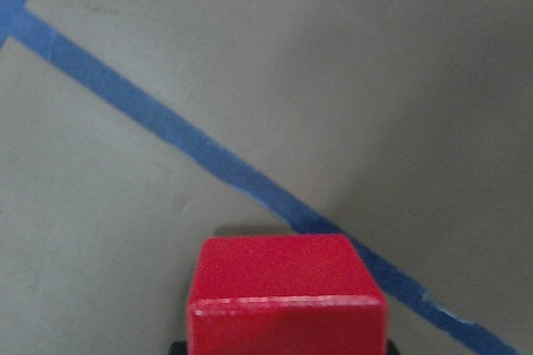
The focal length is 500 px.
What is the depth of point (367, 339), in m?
0.130
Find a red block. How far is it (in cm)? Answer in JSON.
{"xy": [287, 311], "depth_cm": 12.8}
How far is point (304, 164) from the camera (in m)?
0.175
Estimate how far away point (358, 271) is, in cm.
14.2
